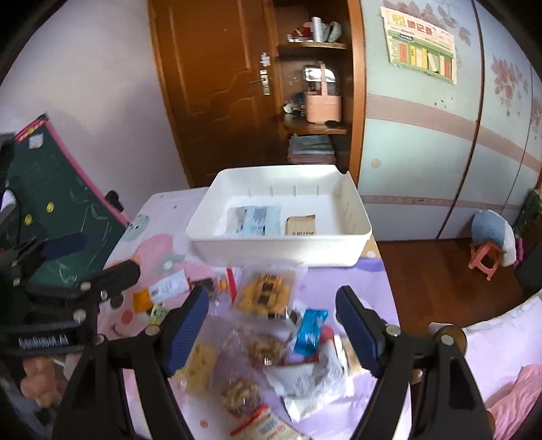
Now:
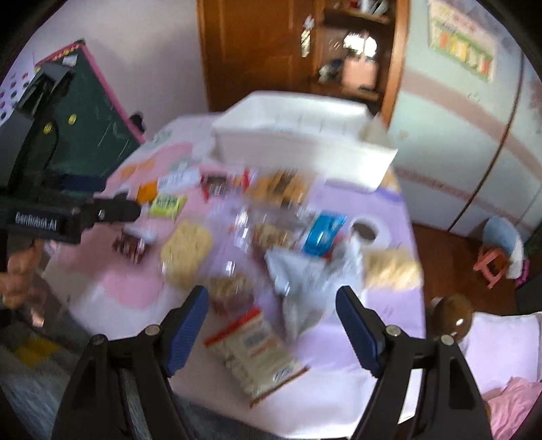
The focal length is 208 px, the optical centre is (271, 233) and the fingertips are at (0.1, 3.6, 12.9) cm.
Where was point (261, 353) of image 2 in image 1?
[275, 435]
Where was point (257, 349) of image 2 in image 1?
[271, 434]
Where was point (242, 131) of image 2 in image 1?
[216, 239]
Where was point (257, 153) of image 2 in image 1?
[236, 255]
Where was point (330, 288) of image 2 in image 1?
[319, 394]
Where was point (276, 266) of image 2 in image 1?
[273, 380]
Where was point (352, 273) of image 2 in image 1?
[335, 377]
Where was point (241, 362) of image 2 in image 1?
out of view
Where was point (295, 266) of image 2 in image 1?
[289, 382]
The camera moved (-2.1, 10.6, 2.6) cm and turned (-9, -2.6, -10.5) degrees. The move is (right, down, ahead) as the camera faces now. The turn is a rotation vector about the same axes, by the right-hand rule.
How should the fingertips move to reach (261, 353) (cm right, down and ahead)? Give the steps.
In image 1: (275, 435)
Lens distortion: too large to triangulate
Depth ≈ 17.4 cm
Right of the camera ≈ -0.9 cm
Down from the camera ≈ 11.4 cm
From the fingertips = (right, down, depth) − fingertips = (-0.9, 11.4, 17.4) − (0.1, 3.6, 12.9) = (-1.0, 7.8, 4.5) cm
Is that point where the fingertips would close? no
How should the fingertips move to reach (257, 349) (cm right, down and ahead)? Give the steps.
In image 1: (271, 434)
Lens distortion: too large to triangulate
Depth ≈ 17.6 cm
Right of the camera ≈ -1.3 cm
Down from the camera ≈ 11.1 cm
From the fingertips = (right, down, depth) − fingertips = (-1.3, 11.1, 17.6) − (0.1, 3.6, 12.9) = (-1.4, 7.5, 4.7) cm
Is that point where the fingertips would close? no
